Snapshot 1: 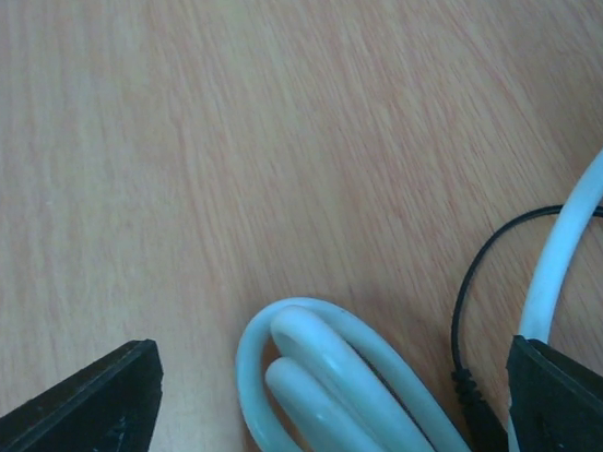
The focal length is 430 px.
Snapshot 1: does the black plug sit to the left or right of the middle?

right

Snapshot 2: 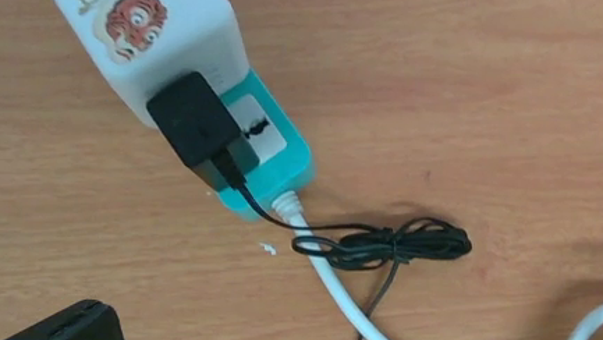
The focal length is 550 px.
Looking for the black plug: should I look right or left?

left

